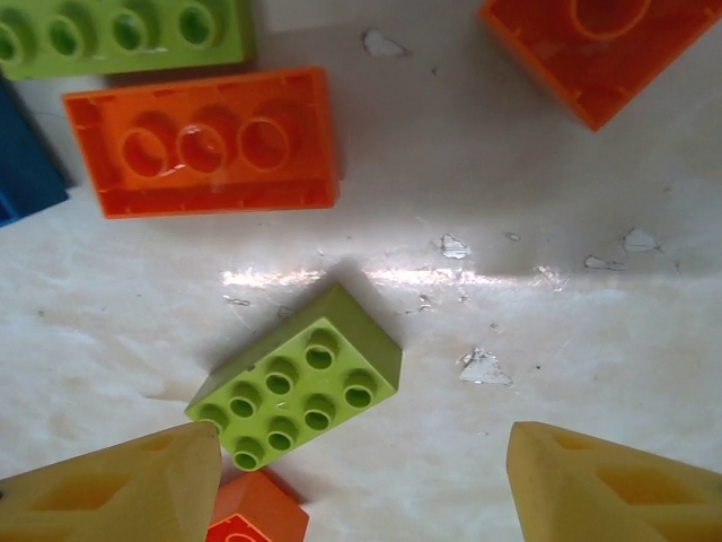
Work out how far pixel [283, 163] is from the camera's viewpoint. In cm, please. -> 10.6 centimeters
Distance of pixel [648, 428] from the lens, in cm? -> 14.1 centimeters
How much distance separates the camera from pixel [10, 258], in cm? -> 14.8 centimeters
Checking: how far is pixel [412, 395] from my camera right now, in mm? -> 149 millimeters
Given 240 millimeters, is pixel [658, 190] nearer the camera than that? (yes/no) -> Yes
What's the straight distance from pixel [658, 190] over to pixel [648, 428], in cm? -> 7.9 centimeters
